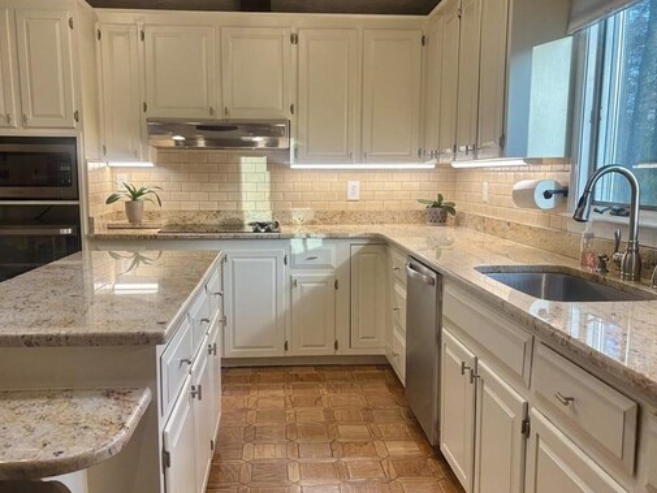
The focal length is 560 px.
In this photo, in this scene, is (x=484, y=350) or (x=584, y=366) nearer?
(x=584, y=366)

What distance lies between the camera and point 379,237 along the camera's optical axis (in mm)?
3663

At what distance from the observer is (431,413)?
256 centimetres

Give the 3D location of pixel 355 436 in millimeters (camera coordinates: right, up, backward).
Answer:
(137, -955, -2773)

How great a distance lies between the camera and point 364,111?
12.9 feet

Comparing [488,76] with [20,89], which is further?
[20,89]

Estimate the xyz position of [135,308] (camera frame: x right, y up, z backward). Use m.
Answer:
(-0.53, -0.17, -1.51)

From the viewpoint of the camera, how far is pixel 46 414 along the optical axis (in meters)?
1.13

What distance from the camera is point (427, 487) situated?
7.63ft

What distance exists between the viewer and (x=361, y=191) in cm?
427

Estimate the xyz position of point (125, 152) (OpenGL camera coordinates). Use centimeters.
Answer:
(-139, 64, -379)

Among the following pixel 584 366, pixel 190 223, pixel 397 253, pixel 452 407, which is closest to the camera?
pixel 584 366

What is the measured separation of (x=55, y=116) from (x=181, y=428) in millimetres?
2662

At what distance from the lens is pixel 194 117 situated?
12.5ft

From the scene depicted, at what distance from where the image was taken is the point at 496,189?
11.5 feet

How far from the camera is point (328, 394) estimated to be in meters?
3.32

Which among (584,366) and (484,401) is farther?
(484,401)

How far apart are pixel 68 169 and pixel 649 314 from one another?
3265mm

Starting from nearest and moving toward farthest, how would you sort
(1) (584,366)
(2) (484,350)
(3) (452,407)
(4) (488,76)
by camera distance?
(1) (584,366) < (2) (484,350) < (3) (452,407) < (4) (488,76)

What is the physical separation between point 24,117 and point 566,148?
3.17 meters

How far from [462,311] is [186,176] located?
2.64m

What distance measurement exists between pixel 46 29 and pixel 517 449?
3494 mm

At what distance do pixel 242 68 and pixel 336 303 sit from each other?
1722mm
